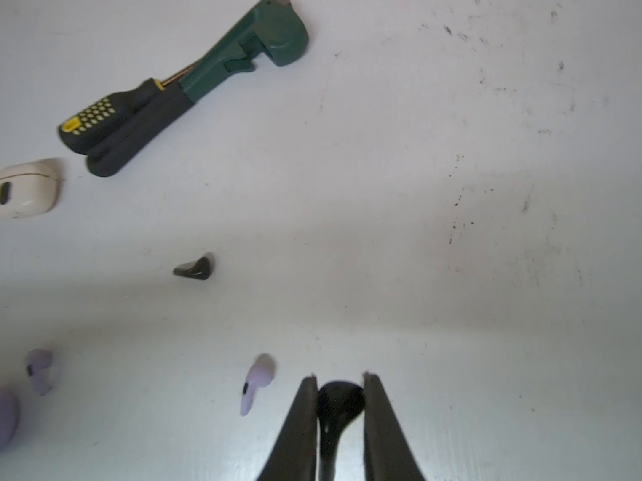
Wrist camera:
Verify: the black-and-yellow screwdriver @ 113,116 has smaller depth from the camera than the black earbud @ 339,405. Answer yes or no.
no
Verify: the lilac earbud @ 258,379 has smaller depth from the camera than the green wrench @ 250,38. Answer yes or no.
yes
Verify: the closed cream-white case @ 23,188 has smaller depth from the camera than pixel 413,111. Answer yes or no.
no
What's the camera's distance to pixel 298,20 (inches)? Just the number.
9.2
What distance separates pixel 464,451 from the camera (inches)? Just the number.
6.7
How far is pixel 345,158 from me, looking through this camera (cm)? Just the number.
22.5
